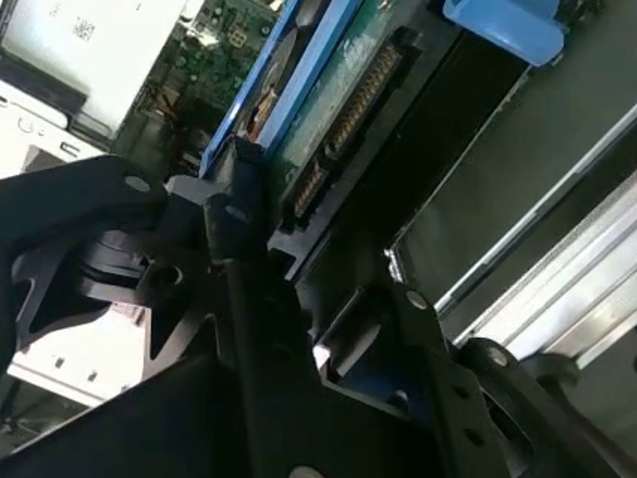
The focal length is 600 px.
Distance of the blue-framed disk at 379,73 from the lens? around 11.6 centimetres
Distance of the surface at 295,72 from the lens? around 15.5 centimetres
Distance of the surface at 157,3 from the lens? around 29.9 centimetres
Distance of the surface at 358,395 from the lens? around 9.3 centimetres
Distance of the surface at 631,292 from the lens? around 63.1 centimetres
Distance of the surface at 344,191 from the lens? around 12.6 centimetres
